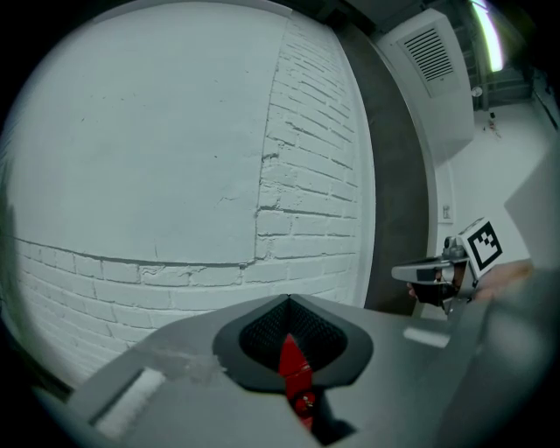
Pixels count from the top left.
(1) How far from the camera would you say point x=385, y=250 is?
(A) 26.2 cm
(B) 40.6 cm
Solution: (B)
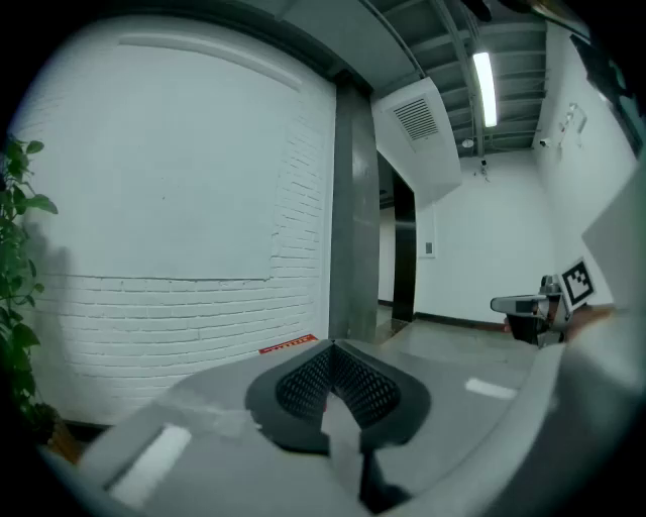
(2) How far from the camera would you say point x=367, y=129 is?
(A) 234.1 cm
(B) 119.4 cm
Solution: (B)
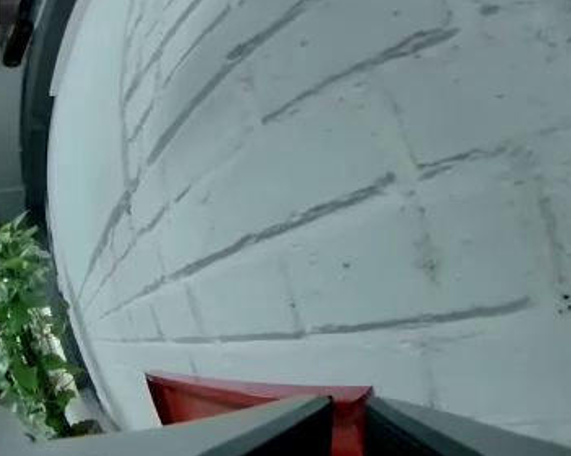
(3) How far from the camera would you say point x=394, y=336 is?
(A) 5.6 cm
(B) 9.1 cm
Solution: (B)
